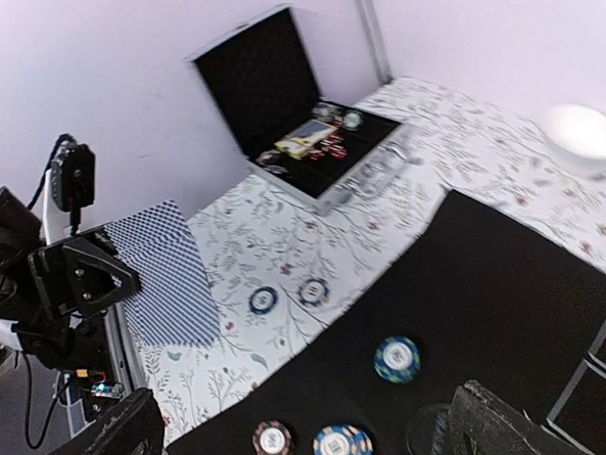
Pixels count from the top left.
Distance of the point at <455, 345> from the lens (centimeters)? Format: JSON
=> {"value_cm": 31}
depth of the point at <269, 24> relative to the point at <424, 405>, how much more
[centimeters] Format: JSON
=> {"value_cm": 22}
Depth-wise, the point at <313, 187> or the point at <124, 234>: which comes first? Format: JSON
=> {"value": "point at <124, 234>"}
